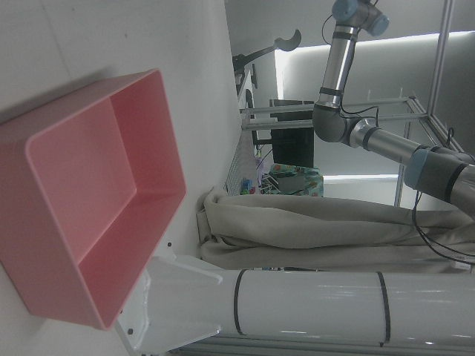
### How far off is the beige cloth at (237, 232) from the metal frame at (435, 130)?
108 cm

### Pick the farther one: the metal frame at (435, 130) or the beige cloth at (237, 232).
the metal frame

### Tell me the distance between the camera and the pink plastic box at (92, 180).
53 cm

